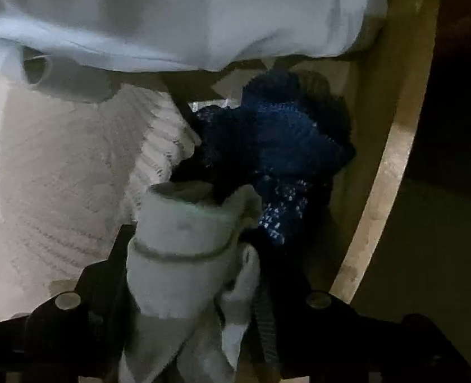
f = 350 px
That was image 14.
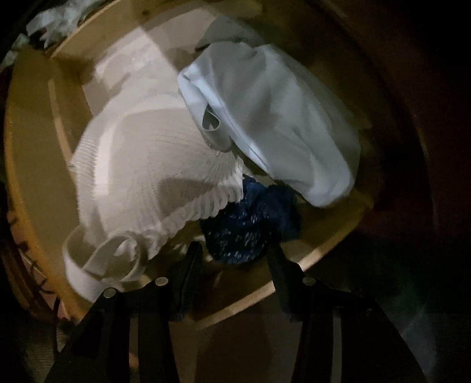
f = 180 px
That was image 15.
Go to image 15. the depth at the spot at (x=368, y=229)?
The spot at (x=368, y=229) sits about 135mm away.

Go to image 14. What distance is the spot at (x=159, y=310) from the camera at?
It's about 82mm away.

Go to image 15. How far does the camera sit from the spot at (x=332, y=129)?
Around 143mm.

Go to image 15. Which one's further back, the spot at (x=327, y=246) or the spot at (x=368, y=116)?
Looks like the spot at (x=368, y=116).

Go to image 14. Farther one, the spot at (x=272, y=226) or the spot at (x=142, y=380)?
I think the spot at (x=272, y=226).

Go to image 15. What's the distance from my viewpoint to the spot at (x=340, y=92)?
I'd say 168mm.

